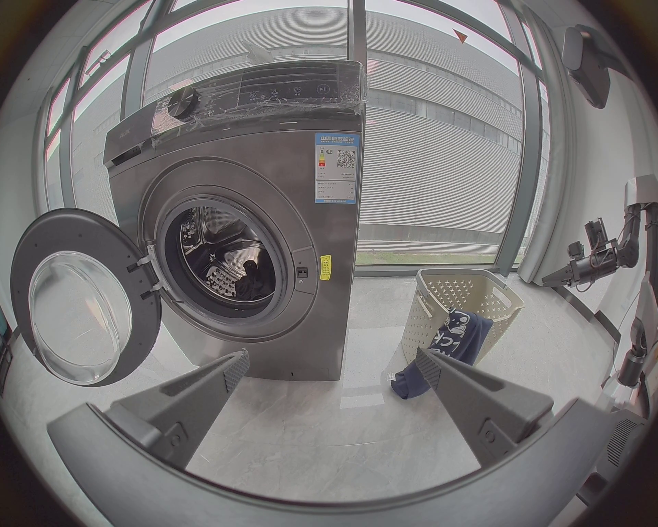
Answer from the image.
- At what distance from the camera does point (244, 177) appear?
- 26.4cm
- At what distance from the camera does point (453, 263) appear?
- 130.3cm
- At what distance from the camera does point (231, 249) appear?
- 62.4cm
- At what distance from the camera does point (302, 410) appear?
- 47.8cm
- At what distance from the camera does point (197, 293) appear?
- 42.5cm
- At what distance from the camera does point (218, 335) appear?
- 44.4cm
